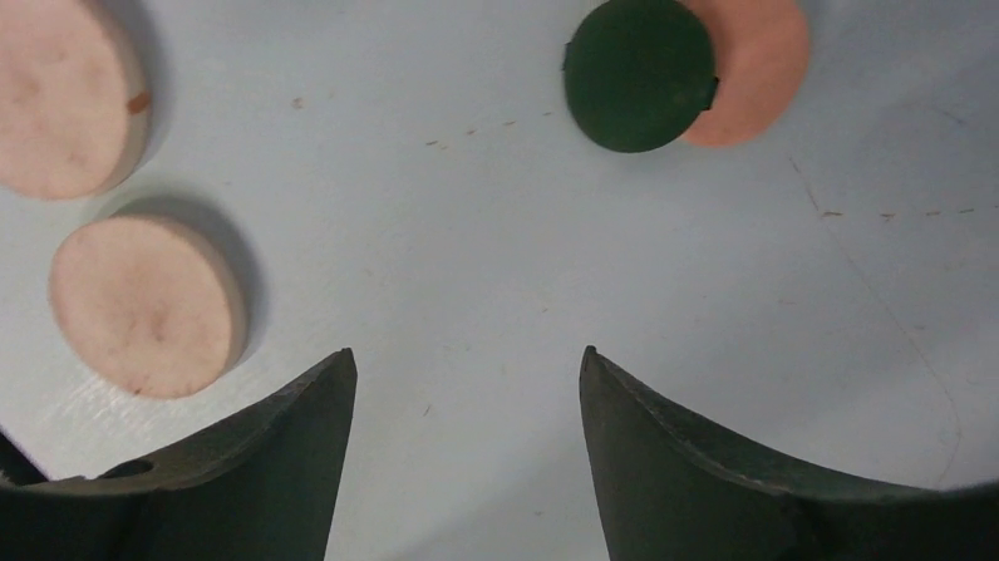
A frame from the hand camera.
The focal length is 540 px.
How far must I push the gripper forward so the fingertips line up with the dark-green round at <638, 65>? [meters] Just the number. 0.093
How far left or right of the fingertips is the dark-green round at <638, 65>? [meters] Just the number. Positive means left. -0.057
